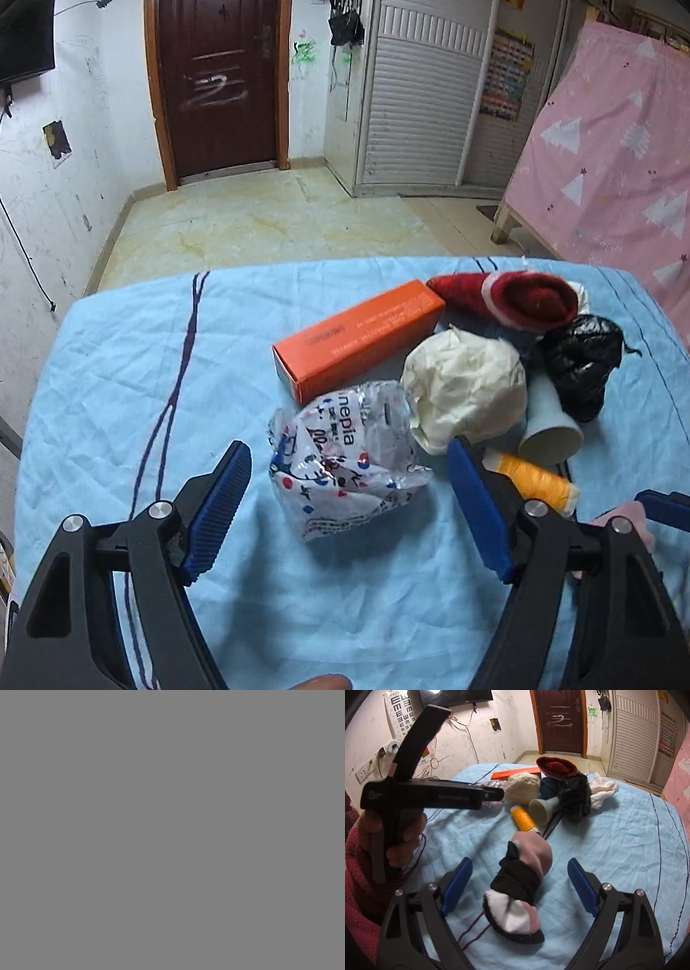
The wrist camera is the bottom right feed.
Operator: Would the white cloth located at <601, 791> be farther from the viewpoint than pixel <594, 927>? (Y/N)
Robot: Y
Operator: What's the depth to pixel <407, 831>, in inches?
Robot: Depth: 4.1 in.
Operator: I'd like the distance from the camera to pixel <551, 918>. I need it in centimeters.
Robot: 9.5 cm, roughly.
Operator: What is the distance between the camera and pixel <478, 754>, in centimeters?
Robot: Estimated at 125.3 cm.
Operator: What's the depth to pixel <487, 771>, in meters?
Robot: About 0.301 m.
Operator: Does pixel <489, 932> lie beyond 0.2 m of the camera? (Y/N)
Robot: N
